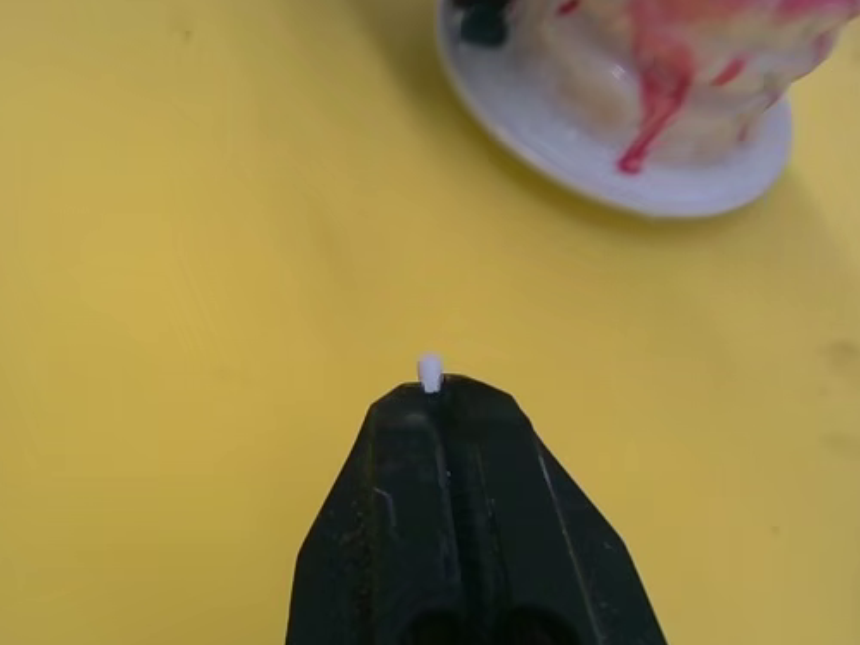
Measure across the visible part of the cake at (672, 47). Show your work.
Physical size ≈ 8.1 cm
Edge pixels: (520, 47), (831, 47)
Apparent size = 831 - 520 = 311 px
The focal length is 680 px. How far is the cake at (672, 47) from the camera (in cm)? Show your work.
Distance from the camera = focal length * physical size / apparent size = 680 * 8.1 / 311 = 17.7 cm
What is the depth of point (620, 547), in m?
0.066
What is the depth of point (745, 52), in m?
0.166
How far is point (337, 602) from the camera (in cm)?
6.0
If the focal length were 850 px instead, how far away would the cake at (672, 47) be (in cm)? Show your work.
Distance from the camera = focal length * physical size / apparent size = 850 * 8.1 / 311 = 22.1 cm
